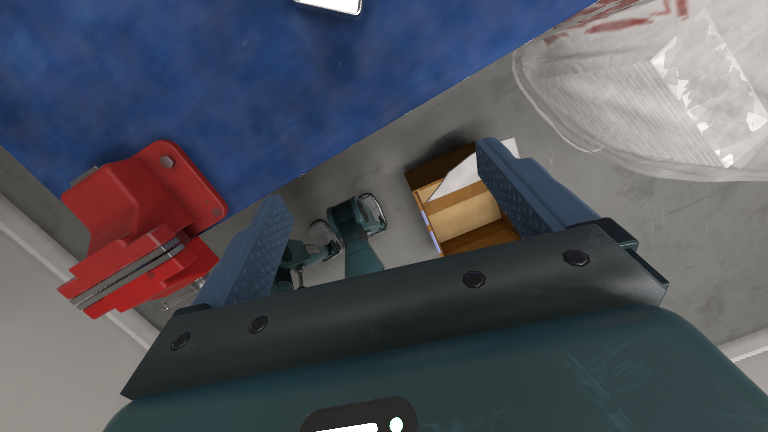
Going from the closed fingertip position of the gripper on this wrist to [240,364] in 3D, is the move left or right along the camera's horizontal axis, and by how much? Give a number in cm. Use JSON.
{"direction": "left", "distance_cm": 2.7}

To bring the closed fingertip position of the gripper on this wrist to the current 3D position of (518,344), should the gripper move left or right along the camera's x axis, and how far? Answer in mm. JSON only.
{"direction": "right", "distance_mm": 26}

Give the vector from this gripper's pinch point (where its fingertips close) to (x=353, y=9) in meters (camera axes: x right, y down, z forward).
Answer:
(-0.033, -0.228, 0.177)

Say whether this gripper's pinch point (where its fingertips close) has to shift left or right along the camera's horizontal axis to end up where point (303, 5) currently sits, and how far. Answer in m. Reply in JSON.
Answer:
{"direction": "left", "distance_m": 0.088}

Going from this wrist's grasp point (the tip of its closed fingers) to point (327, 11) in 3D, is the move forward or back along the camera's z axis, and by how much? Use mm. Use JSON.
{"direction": "forward", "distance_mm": 167}

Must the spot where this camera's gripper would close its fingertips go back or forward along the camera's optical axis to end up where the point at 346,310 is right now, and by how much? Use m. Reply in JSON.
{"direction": "back", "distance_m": 0.090}

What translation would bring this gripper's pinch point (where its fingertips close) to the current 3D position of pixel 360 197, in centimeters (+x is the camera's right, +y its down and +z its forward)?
(-10.3, -6.6, 110.0)

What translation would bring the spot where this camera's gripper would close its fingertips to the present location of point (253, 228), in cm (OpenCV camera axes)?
(-5.7, 2.3, -2.5)

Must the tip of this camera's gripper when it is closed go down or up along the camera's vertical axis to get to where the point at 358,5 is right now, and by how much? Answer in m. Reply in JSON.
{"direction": "up", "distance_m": 0.231}

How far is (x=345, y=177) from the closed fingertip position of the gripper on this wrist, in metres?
1.109

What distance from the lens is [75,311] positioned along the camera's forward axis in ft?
4.112

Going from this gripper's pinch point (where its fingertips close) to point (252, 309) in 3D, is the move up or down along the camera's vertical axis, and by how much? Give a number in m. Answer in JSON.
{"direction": "down", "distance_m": 0.041}

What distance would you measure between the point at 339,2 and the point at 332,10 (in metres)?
0.024

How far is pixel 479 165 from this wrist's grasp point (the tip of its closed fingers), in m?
0.054

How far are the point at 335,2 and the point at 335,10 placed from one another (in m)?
0.024

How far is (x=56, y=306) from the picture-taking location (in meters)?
1.205

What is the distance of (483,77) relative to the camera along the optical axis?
3.633 ft

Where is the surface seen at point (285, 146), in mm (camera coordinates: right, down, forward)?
(-138, -97, 386)

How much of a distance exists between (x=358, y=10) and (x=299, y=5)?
0.222 ft

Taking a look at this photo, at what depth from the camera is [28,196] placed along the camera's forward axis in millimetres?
1216
